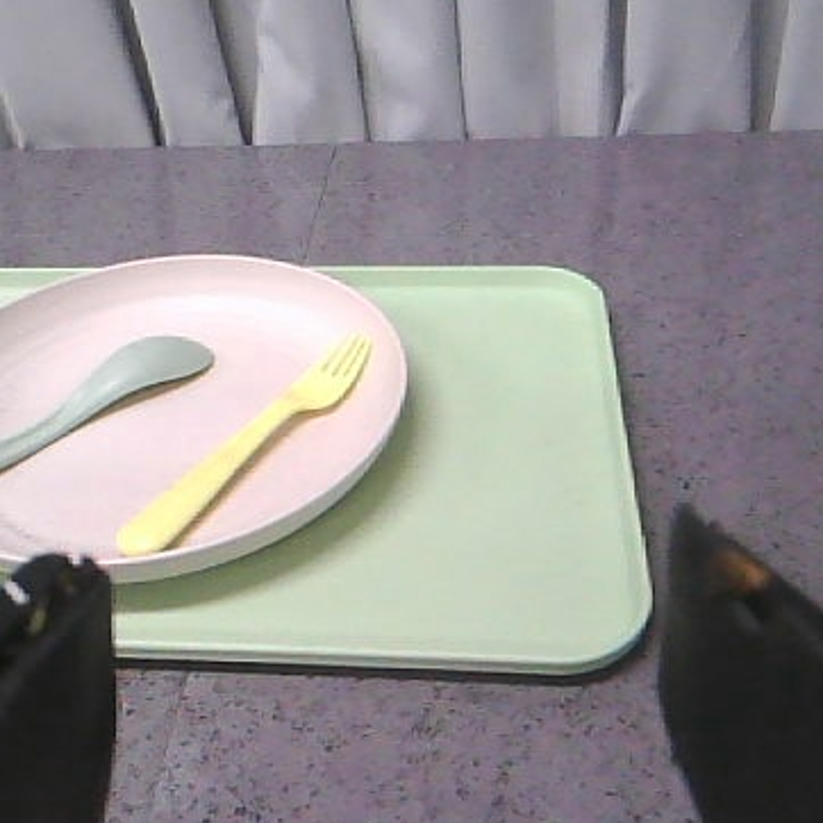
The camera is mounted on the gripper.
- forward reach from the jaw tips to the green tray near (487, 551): 28 cm
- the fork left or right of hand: left
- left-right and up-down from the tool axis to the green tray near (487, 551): right 5 cm, down 17 cm
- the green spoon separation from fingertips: 42 cm
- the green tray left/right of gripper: right
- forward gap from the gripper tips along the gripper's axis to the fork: 37 cm
